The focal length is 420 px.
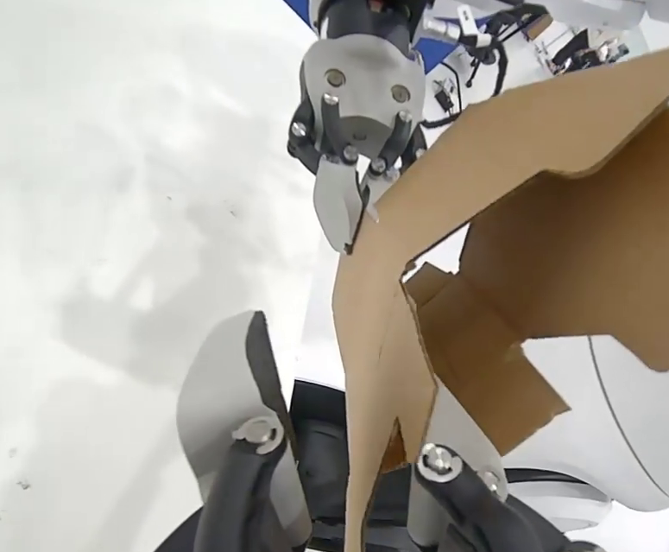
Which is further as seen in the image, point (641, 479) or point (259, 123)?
point (259, 123)

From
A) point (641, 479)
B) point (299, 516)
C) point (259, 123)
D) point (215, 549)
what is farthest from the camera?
point (259, 123)

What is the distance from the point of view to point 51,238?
28.3cm

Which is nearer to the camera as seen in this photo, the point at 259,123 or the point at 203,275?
the point at 203,275

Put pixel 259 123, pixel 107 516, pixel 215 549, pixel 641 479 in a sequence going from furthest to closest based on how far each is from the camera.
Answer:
pixel 259 123, pixel 641 479, pixel 107 516, pixel 215 549

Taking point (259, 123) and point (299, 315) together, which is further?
point (259, 123)

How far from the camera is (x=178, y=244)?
0.342 metres

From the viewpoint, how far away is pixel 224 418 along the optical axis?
9.2 cm

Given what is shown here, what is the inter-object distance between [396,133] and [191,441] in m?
0.213

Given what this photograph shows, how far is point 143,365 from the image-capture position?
0.281 meters

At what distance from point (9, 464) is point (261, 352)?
201 millimetres

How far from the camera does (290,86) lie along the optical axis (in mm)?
536

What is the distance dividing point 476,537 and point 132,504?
0.246 metres

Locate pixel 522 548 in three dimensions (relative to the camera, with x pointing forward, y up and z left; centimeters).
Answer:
(6.0, -4.6, -3.2)

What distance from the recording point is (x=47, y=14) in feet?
1.168

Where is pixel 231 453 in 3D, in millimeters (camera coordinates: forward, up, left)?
(82, -36, 21)

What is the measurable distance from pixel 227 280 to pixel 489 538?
318 mm

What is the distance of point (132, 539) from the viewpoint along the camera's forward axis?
0.228m

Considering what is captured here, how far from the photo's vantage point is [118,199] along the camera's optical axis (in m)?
0.327

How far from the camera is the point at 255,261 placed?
1.264 ft

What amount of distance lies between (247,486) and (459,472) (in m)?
0.042

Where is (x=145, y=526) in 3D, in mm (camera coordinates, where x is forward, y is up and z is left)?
(235, -149, 116)

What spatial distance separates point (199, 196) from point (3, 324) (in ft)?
0.587
